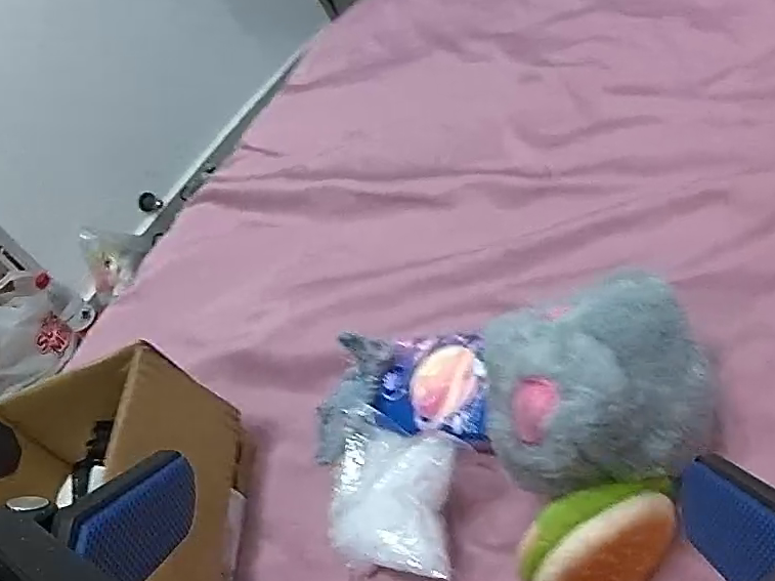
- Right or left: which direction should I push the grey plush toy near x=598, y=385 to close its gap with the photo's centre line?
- left
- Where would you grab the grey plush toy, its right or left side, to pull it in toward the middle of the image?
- left
